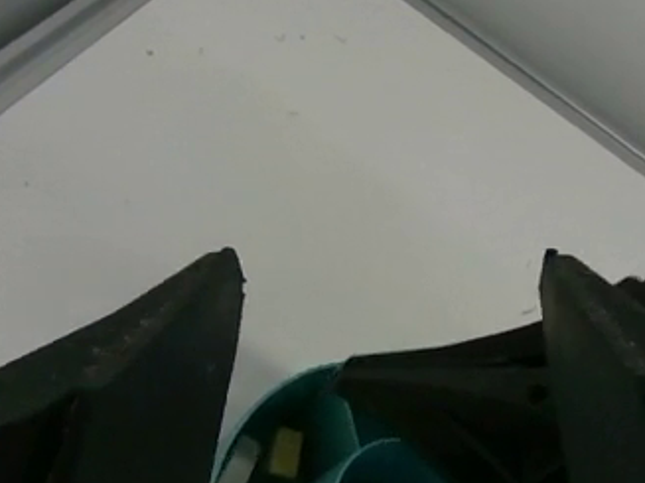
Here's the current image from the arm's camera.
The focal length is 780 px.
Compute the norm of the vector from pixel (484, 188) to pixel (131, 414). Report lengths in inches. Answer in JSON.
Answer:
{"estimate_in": 20.5}
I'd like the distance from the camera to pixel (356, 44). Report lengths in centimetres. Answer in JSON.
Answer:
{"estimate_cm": 62.0}
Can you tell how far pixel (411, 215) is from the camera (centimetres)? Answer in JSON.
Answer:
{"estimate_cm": 55.4}
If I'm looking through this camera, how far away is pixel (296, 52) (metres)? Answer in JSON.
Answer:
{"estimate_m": 0.592}
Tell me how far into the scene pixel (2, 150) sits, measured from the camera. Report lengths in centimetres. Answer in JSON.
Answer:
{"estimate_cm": 46.6}
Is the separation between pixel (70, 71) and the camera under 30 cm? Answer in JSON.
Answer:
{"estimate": false}
